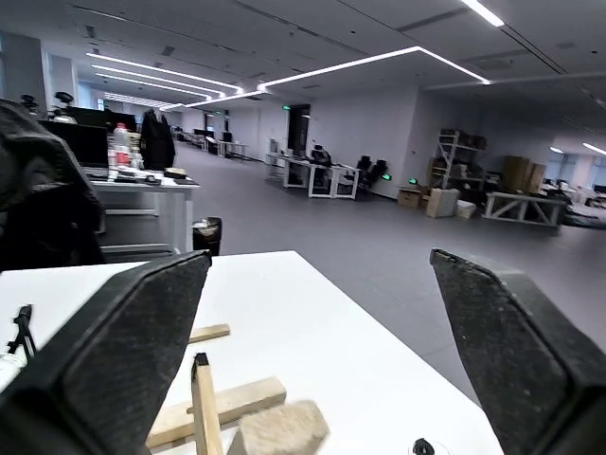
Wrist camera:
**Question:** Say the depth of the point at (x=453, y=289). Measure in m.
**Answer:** 0.084

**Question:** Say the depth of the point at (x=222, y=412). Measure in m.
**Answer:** 0.364

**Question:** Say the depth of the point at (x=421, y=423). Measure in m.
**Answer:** 0.404

